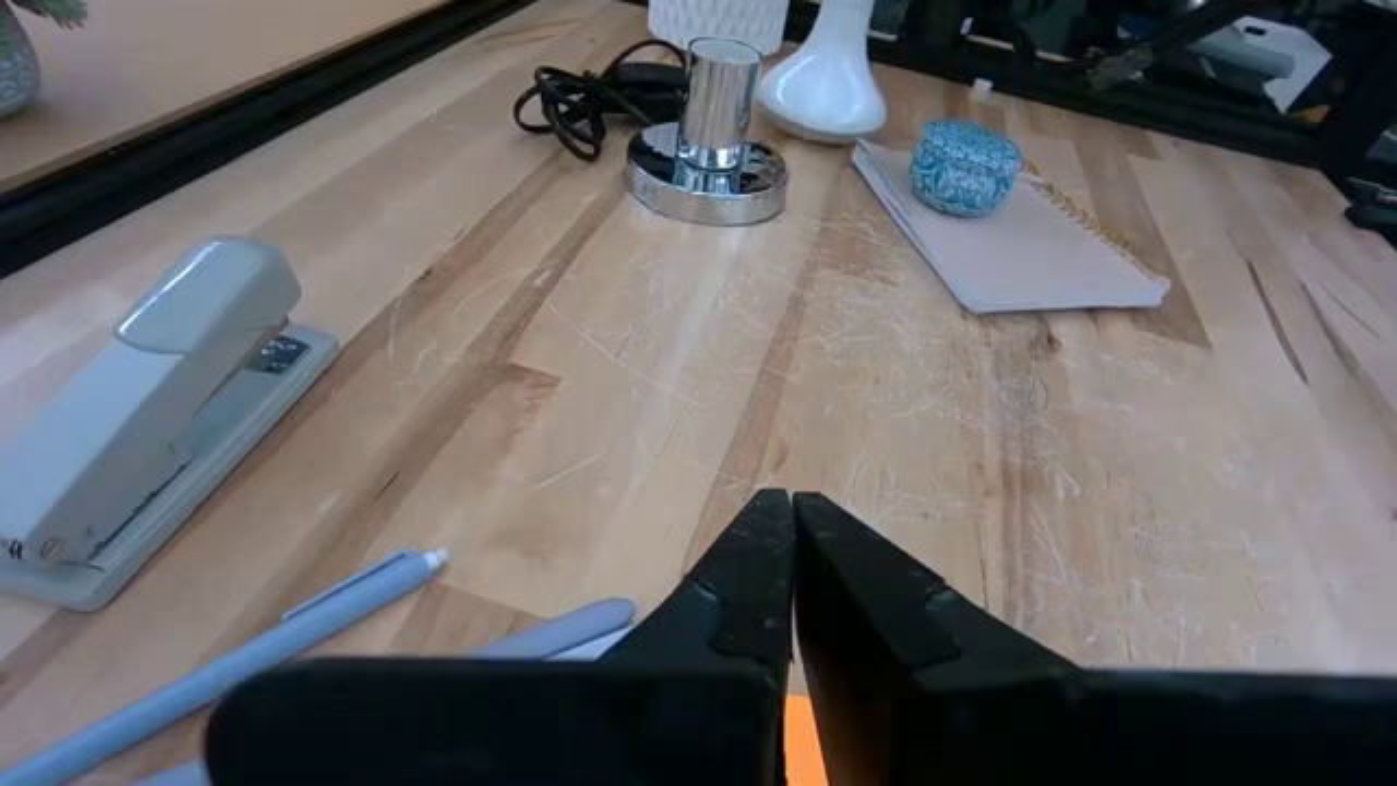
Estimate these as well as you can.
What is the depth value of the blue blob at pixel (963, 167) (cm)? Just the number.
40.3
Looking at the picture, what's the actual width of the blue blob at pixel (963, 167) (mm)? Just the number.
61
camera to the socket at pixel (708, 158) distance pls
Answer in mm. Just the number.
401
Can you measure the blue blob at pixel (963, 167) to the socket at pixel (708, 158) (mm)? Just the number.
146
